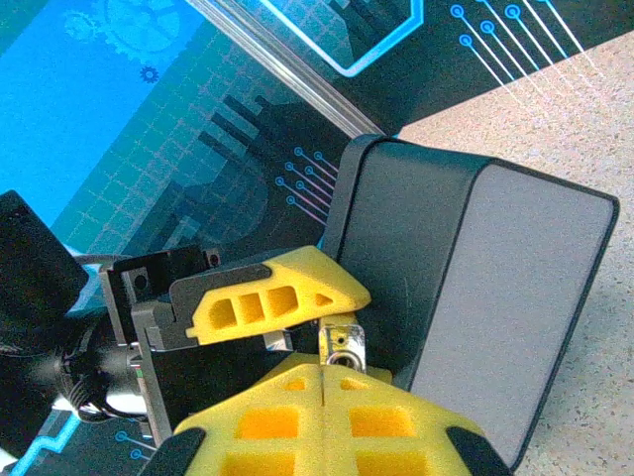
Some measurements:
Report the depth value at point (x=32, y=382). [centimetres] 19.0
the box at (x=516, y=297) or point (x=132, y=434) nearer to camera box at (x=516, y=297)
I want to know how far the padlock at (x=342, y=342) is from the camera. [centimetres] 13.1
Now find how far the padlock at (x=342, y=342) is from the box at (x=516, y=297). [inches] 2.9
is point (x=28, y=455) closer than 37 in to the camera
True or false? True.
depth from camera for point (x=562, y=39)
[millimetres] 448
